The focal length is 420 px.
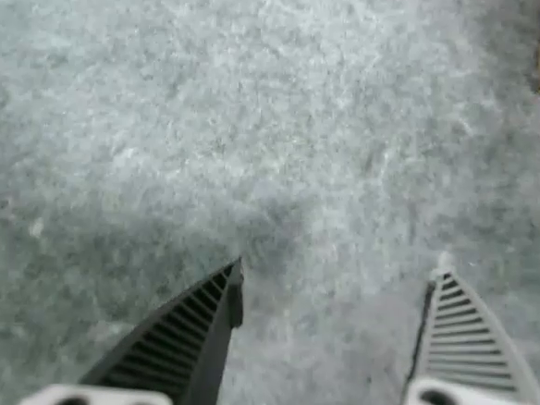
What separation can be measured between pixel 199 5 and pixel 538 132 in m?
0.171

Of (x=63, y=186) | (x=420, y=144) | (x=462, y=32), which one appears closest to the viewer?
(x=63, y=186)

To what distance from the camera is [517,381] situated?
0.249 ft

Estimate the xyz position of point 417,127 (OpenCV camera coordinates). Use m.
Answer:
(0.067, -0.034, 0.191)

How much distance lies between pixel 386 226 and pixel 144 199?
10.0 centimetres

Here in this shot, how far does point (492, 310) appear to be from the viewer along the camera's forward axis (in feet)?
0.551

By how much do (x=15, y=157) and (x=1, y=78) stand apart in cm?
3.8

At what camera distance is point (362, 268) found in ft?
0.549

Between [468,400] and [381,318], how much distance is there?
0.302 feet

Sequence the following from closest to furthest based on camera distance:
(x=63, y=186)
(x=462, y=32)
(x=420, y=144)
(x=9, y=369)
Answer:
(x=9, y=369)
(x=63, y=186)
(x=420, y=144)
(x=462, y=32)

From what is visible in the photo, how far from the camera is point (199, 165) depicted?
17.3 cm

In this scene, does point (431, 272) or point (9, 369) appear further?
point (431, 272)

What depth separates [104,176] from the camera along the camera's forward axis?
6.54 inches

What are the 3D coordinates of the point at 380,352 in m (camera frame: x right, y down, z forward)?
(0.042, 0.057, 0.157)

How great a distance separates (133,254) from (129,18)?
110 mm

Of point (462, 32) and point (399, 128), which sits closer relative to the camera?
point (399, 128)

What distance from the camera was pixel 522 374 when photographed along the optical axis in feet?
0.254

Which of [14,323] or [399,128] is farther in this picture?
[399,128]

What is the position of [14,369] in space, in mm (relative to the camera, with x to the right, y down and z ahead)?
(-87, 57, 141)

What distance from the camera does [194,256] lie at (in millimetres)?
161

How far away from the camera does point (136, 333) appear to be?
0.311ft

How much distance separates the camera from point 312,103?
0.189 metres

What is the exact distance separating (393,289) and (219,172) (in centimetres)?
8.5
